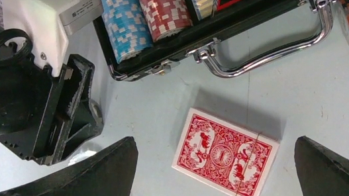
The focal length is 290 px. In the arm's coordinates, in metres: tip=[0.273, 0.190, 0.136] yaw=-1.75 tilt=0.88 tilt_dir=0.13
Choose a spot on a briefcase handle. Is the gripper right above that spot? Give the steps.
Briefcase handle: at (277, 51)
Spot straight below the gripper: (263, 120)
Gap right in the picture ≈ 0.015 m
Gap up in the picture ≈ 0.062 m
Picture right, in the arm's axes = (cos(yaw), sin(yaw)) = (cos(-1.75), sin(-1.75)) = (-0.178, -0.984)
Picture up, in the arm's axes = (-sin(yaw), cos(yaw)) = (0.984, -0.178)
Move = gap right × picture right + gap up × picture up = 0.015 × (-0.178, -0.984) + 0.062 × (0.984, -0.178) = (0.058, -0.026) m
New position = tip + move = (0.273, 0.190) + (0.058, -0.026) = (0.331, 0.164) m
Distance to move = √(0.058² + (-0.026)²) = 0.064 m
Lined up (within 0.02 m)? 0.064 ≥ 0.02, so no
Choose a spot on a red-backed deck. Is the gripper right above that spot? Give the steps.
Red-backed deck: at (225, 156)
Spot straight below the gripper: (263, 120)
Gap right in the picture ≈ -0.032 m
Gap up in the picture ≈ -0.032 m
Picture right, in the arm's axes = (cos(yaw), sin(yaw)) = (cos(-1.75), sin(-1.75)) = (-0.178, -0.984)
Picture up, in the arm's axes = (-sin(yaw), cos(yaw)) = (0.984, -0.178)
Move = gap right × picture right + gap up × picture up = -0.032 × (-0.178, -0.984) + (-0.032) × (0.984, -0.178) = (-0.026, 0.037) m
New position = tip + move = (0.273, 0.190) + (-0.026, 0.037) = (0.247, 0.227) m
Distance to move = √((-0.026)² + 0.037²) = 0.045 m
Lined up (within 0.02 m)? 0.045 ≥ 0.02, so no
